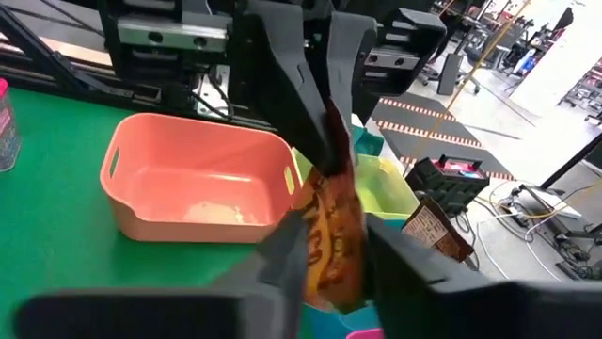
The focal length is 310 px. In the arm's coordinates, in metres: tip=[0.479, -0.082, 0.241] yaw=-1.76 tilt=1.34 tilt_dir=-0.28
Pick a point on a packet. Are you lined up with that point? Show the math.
Packet: at (331, 234)
Where the gripper would land if lowered vertically: (333, 227)
Gap right in the picture ≈ 0.002 m
Gap up in the picture ≈ 0.001 m
Picture right, in the arm's axes = (cos(yaw), sin(yaw)) = (cos(-1.76), sin(-1.76)) = (-0.188, -0.982)
Picture up, in the arm's axes = (-sin(yaw), cos(yaw)) = (0.982, -0.188)
Move = gap right × picture right + gap up × picture up = 0.002 × (-0.188, -0.982) + 0.001 × (0.982, -0.188) = (0.001, -0.002) m
Goal = tip + move = (0.479, -0.082) + (0.001, -0.002) = (0.480, -0.084) m
Length of the move = √(0.001² + (-0.002)²) = 0.002 m
Lined up (within 0.02 m)? 0.002 < 0.02, so yes
